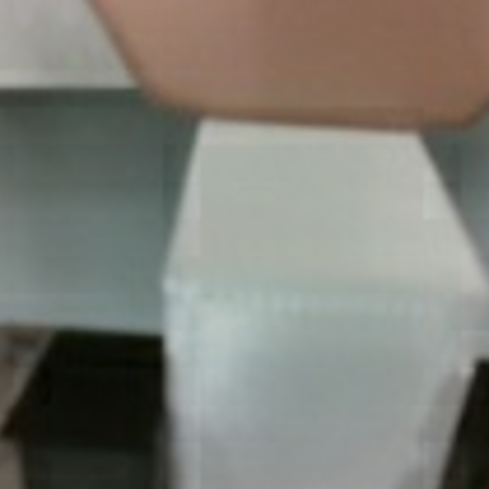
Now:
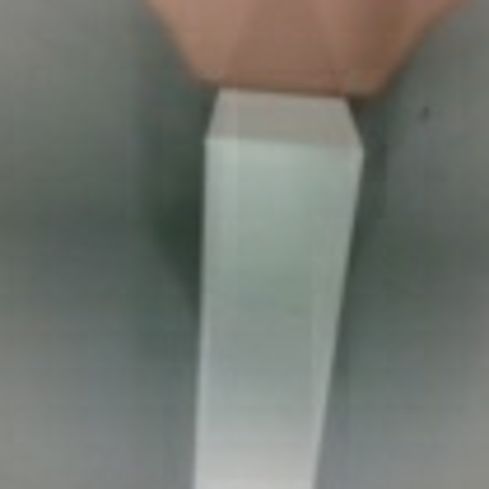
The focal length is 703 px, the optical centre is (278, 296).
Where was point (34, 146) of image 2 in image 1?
out of view
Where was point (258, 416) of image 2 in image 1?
out of view
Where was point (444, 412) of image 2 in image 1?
out of view
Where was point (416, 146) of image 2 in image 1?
out of view
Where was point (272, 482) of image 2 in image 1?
out of view
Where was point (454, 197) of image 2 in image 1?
out of view
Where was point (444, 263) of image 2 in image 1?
out of view
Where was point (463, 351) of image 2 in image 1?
out of view
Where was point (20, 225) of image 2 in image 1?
out of view
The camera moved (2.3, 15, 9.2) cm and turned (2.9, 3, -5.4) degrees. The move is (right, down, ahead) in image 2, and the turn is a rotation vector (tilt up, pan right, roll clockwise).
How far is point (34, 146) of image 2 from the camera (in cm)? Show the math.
Same point in image 1: out of view, so can't triangulate
Estimated depth ~ 12.8 cm
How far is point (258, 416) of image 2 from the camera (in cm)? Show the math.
Same point in image 1: out of view, so can't triangulate
Estimated depth ~ 10.2 cm
